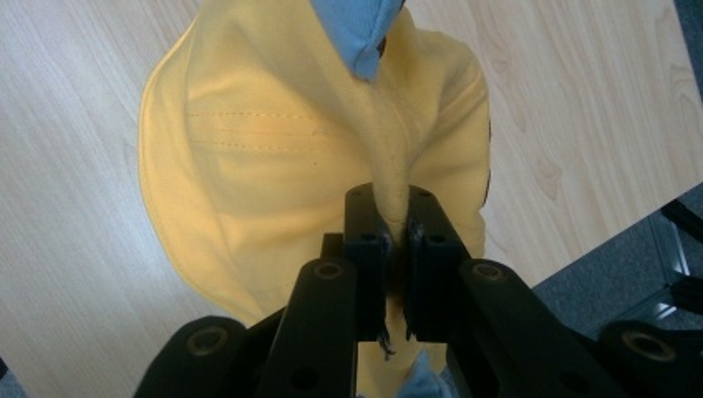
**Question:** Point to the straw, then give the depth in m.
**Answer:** There isn't a straw in this view.

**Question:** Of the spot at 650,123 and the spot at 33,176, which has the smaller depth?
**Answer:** The spot at 33,176

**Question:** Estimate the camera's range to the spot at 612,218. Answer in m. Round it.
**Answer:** 0.33 m

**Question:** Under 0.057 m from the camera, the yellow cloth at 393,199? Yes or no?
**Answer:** No

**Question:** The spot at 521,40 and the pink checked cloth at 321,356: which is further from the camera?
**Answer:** There isn't a pink checked cloth in this view.

